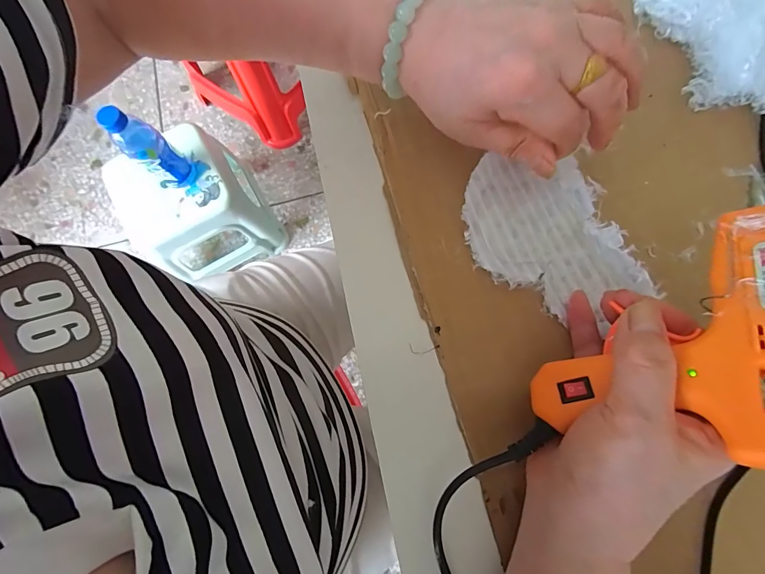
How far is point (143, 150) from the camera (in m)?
0.71
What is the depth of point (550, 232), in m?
0.24
